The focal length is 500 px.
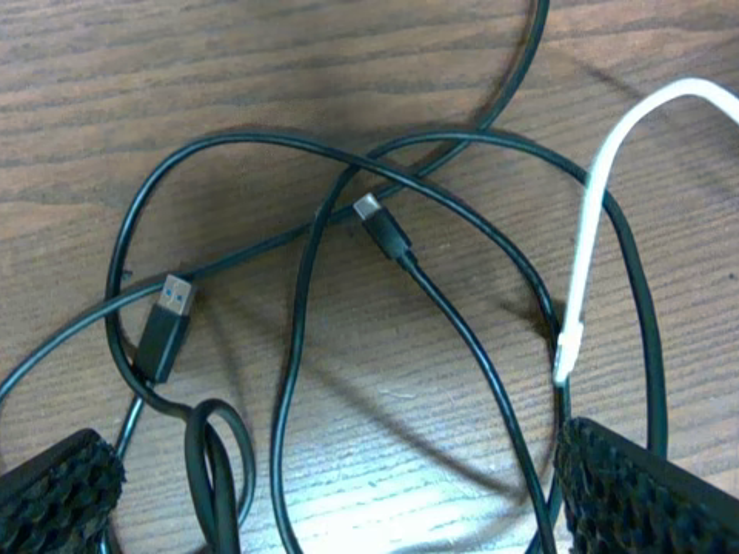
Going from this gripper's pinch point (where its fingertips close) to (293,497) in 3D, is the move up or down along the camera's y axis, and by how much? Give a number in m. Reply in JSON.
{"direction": "down", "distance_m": 0.049}

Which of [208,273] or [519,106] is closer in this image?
[208,273]

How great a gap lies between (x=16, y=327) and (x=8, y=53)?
0.377 ft

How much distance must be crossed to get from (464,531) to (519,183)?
0.137 metres

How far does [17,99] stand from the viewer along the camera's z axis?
19.5 cm

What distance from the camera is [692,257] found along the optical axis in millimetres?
210

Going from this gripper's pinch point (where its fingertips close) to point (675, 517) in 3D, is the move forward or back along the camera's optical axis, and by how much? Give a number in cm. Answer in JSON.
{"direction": "back", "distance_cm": 2.8}

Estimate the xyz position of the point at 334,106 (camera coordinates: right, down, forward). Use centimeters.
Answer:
(-1.5, -7.0, 20.5)

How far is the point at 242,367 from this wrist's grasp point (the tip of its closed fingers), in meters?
0.103

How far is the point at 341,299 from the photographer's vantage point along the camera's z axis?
19.6cm

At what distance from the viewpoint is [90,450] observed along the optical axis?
0.083 metres

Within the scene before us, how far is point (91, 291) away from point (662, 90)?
0.247 m

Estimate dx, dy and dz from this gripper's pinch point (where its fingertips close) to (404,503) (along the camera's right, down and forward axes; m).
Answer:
(0.021, 0.051, 0.094)

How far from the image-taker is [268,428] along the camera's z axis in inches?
7.38

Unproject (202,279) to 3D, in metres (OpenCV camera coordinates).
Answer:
(-0.066, 0.001, 0.192)

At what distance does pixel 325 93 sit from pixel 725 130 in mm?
167

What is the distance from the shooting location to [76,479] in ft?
0.257

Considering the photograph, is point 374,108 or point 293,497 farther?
point 374,108

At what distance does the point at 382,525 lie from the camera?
0.613ft

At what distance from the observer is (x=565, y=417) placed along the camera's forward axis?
196 millimetres

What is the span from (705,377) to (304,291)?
0.526ft

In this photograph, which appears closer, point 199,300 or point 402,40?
point 199,300

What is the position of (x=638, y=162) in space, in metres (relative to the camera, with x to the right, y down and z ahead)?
(0.110, -0.047, 0.213)

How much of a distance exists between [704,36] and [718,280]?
0.345 feet

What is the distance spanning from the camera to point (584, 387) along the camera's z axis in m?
0.200
